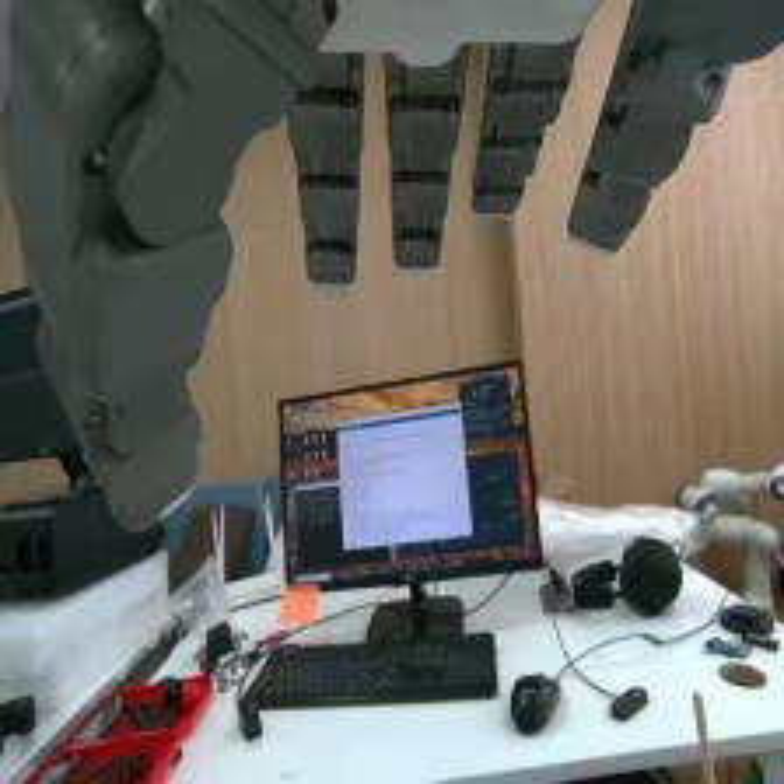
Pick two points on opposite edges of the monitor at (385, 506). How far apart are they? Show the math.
Real span ≈ 51.5 cm
Edge pixels: (286, 516), (534, 493)
Apparent span = √((534 − 286)² + (516 − 493)²) = 249 px
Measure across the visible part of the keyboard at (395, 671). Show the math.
Real span ≈ 42.1 cm
Edge pixels: (256, 680), (493, 665)
Apparent span = √((493 − 256)² + (680 − 665)²) = 237 px
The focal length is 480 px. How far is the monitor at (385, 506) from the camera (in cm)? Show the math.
Distance from the camera = focal length × real span / apparent span = 480 × 51.5 / 249 = 99.3 cm
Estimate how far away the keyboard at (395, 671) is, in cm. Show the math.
Distance from the camera = focal length × real span / apparent span = 480 × 42.1 / 237 = 85.3 cm
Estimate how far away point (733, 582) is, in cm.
245.4
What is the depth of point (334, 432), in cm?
103.1
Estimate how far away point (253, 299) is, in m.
2.681
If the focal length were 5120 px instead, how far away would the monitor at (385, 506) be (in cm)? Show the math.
Distance from the camera = focal length × real span / apparent span = 5120 × 51.5 / 249 = 1059.0 cm
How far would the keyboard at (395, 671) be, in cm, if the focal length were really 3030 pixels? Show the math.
Distance from the camera = focal length × real span / apparent span = 3030 × 42.1 / 237 = 538.2 cm
